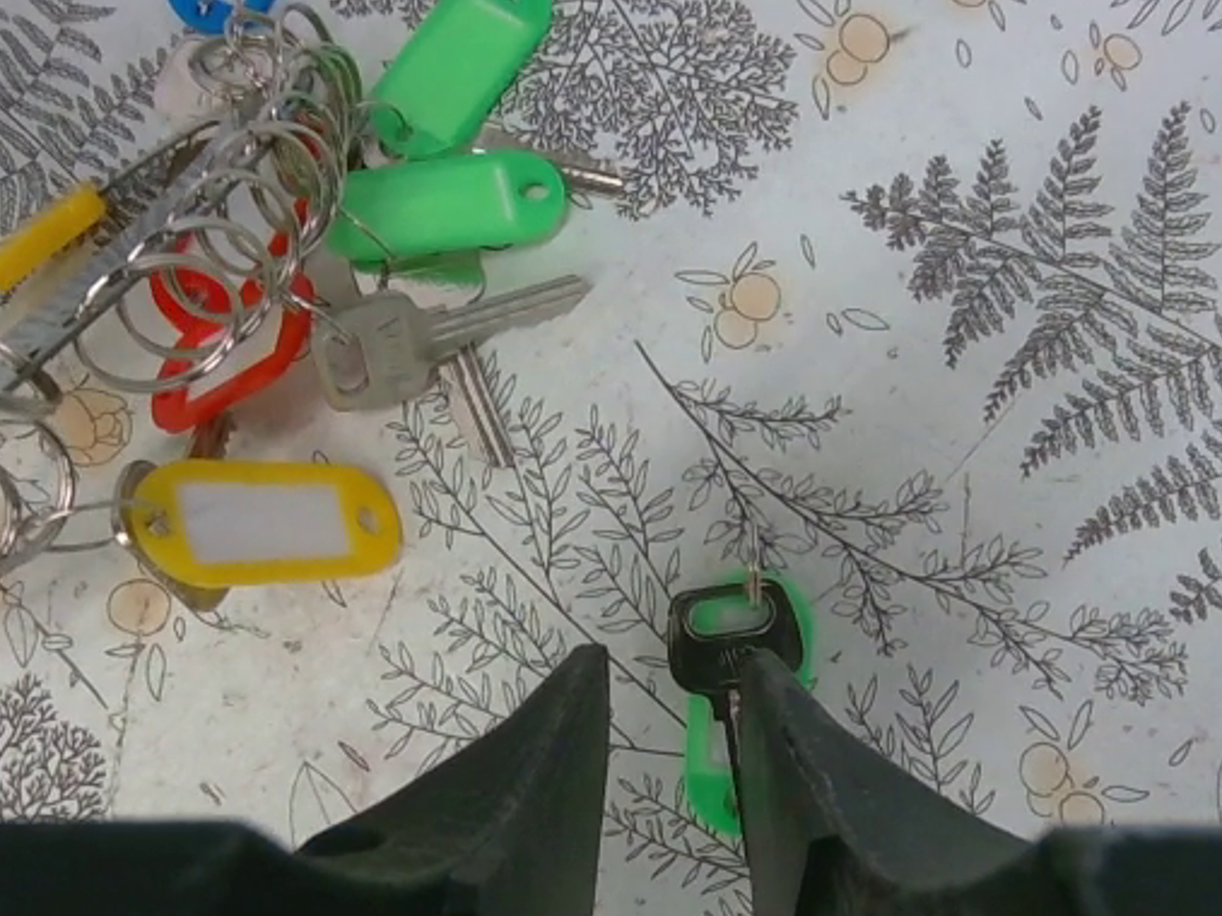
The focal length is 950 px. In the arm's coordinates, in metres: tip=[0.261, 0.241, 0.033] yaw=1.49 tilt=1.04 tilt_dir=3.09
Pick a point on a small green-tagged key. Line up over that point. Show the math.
Small green-tagged key: at (719, 627)
Where the gripper would land: (678, 678)
Offset right in the picture: about 0.007 m
Offset up in the picture: about 0.009 m
Picture right, in the arm's axes = (cos(yaw), sin(yaw)) = (cos(1.49), sin(1.49)) = (0.081, 0.997)
Picture up, in the arm's axes = (-sin(yaw), cos(yaw)) = (-0.997, 0.081)
Move = offset right * picture right + offset up * picture up = 0.007 * (0.081, 0.997) + 0.009 * (-0.997, 0.081) = (-0.008, 0.008) m
New position = tip + move = (0.261, 0.241) + (-0.008, 0.008) = (0.253, 0.249) m
Distance to move = sqrt((-0.008)^2 + 0.008^2) = 0.011 m
Already lined up (within 0.02 m)? 0.011 < 0.02, so yes
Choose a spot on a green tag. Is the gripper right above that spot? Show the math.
Green tag: at (471, 44)
Where the gripper would land: (678, 678)
Offset right in the picture: about -0.042 m
Offset up in the picture: about 0.127 m
Picture right, in the arm's axes = (cos(yaw), sin(yaw)) = (cos(1.49), sin(1.49)) = (0.081, 0.997)
Picture up, in the arm's axes = (-sin(yaw), cos(yaw)) = (-0.997, 0.081)
Move = offset right * picture right + offset up * picture up = -0.042 * (0.081, 0.997) + 0.127 * (-0.997, 0.081) = (-0.130, -0.032) m
New position = tip + move = (0.261, 0.241) + (-0.130, -0.032) = (0.131, 0.209) m
Distance to move = sqrt((-0.130)^2 + (-0.032)^2) = 0.134 m
Lined up (within 0.02 m)? 0.134 >= 0.02, so no
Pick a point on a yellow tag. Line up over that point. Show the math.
Yellow tag: at (220, 521)
Where the gripper would land: (678, 678)
Offset right in the picture: about -0.074 m
Offset up in the picture: about 0.024 m
Picture right, in the arm's axes = (cos(yaw), sin(yaw)) = (cos(1.49), sin(1.49)) = (0.081, 0.997)
Picture up, in the arm's axes = (-sin(yaw), cos(yaw)) = (-0.997, 0.081)
Move = offset right * picture right + offset up * picture up = -0.074 * (0.081, 0.997) + 0.024 * (-0.997, 0.081) = (-0.030, -0.072) m
New position = tip + move = (0.261, 0.241) + (-0.030, -0.072) = (0.231, 0.169) m
Distance to move = sqrt((-0.030)^2 + (-0.072)^2) = 0.078 m
Already lined up (within 0.02 m)? 0.078 >= 0.02, so no
